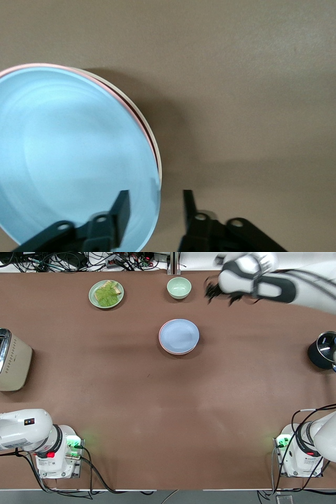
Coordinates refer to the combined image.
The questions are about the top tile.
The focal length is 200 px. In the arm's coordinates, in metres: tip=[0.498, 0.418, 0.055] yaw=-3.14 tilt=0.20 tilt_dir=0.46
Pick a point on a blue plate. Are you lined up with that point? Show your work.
Blue plate: pixel (68, 157)
Where the gripper would land: (158, 193)
Offset right in the picture: about -0.101 m
Offset up in the picture: about 0.018 m
Picture right, in the arm's axes = (cos(yaw), sin(yaw)) = (cos(-3.14), sin(-3.14)) = (-1.000, -0.002)
Picture up, in the arm's axes = (-sin(yaw), cos(yaw)) = (0.002, -1.000)
Move = offset right * picture right + offset up * picture up = -0.101 * (-1.000, -0.002) + 0.018 * (0.002, -1.000) = (0.101, -0.018) m
New position = tip + move = (0.498, 0.418) + (0.101, -0.018) = (0.599, 0.400) m
Length of the move = sqrt(0.101^2 + (-0.018)^2) = 0.103 m
Lined up (within 0.02 m)? 0.103 >= 0.02, so no
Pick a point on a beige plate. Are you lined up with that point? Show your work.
Beige plate: pixel (135, 107)
Where the gripper would land: (158, 193)
Offset right in the picture: about -0.020 m
Offset up in the picture: about 0.073 m
Picture right, in the arm's axes = (cos(yaw), sin(yaw)) = (cos(-3.14), sin(-3.14)) = (-1.000, -0.002)
Picture up, in the arm's axes = (-sin(yaw), cos(yaw)) = (0.002, -1.000)
Move = offset right * picture right + offset up * picture up = -0.020 * (-1.000, -0.002) + 0.073 * (0.002, -1.000) = (0.020, -0.073) m
New position = tip + move = (0.498, 0.418) + (0.020, -0.073) = (0.518, 0.345) m
Length of the move = sqrt(0.020^2 + (-0.073)^2) = 0.076 m
Lined up (within 0.02 m)? 0.076 >= 0.02, so no
